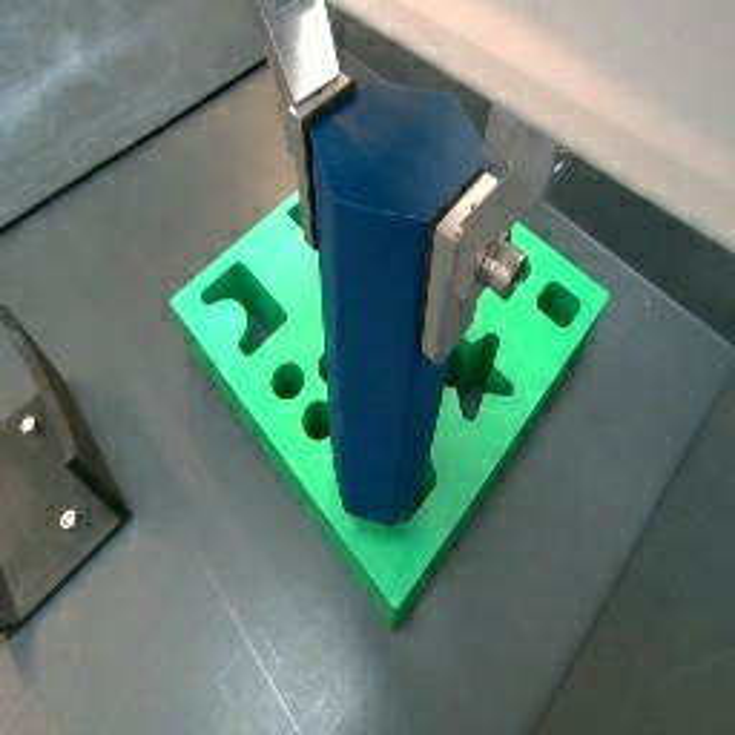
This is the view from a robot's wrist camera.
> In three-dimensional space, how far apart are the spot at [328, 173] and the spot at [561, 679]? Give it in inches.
10
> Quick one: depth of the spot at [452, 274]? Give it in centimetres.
12
